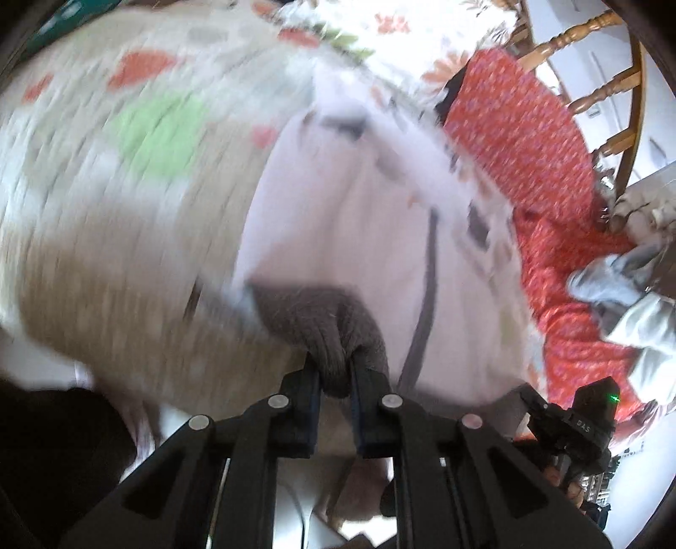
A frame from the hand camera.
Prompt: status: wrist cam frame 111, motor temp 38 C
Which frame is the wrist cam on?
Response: Frame 111

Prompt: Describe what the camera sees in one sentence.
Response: A black gripper is over a pale pink garment with grey trim laid on a patterned bedspread, with red fabric and a wooden chair off to the right.

Prompt: Of the pale pink garment at x=358, y=219 and the spot at x=286, y=194, which lies nearer to the camera?
Response: spot at x=286, y=194

Prompt: For this photo, is the patterned bedspread at x=126, y=169 or the spot at x=371, y=150 closer to the camera?
Response: patterned bedspread at x=126, y=169

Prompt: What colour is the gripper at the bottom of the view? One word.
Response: Black

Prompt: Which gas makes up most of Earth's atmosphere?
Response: Nitrogen

